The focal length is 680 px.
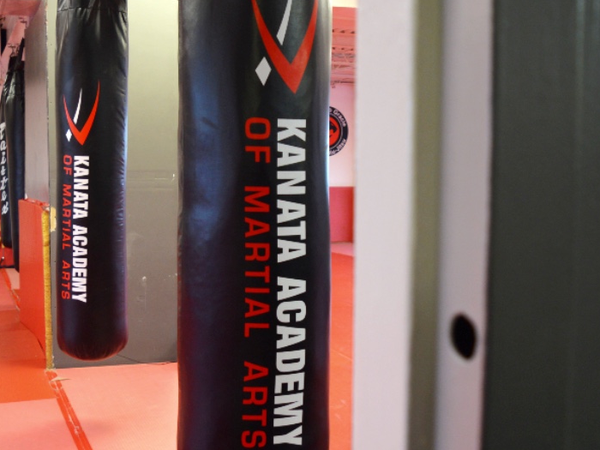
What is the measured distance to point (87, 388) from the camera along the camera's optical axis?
4.42 m

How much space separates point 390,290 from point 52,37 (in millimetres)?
4794

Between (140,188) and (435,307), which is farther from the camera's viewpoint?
(140,188)

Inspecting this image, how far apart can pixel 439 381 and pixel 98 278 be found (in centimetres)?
282

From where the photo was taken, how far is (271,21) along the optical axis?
144cm

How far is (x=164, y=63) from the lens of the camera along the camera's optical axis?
4875 millimetres

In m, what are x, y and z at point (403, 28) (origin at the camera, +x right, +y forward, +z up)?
(0.07, 0.49, 0.14)

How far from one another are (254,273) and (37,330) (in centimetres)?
482

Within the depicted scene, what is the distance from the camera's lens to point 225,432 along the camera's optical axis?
1463mm

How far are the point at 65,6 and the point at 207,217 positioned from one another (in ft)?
6.63

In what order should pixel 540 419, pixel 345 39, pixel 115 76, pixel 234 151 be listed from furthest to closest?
pixel 345 39, pixel 115 76, pixel 234 151, pixel 540 419

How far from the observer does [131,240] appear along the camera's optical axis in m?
4.87

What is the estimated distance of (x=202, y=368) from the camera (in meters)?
1.49

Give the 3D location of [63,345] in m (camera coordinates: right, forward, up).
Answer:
(-1.12, 3.17, -0.57)

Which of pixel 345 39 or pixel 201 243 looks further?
pixel 345 39

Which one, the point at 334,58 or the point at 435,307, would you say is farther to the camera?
the point at 334,58

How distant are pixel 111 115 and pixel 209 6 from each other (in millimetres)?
1770

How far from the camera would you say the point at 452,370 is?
18.6 inches

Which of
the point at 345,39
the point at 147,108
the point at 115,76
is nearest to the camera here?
the point at 115,76

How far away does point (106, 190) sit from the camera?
3.15 metres

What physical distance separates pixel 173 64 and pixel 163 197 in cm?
97

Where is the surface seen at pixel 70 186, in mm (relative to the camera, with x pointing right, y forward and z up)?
(-1080, 3139, 182)

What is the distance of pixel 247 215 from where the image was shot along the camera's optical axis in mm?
1411
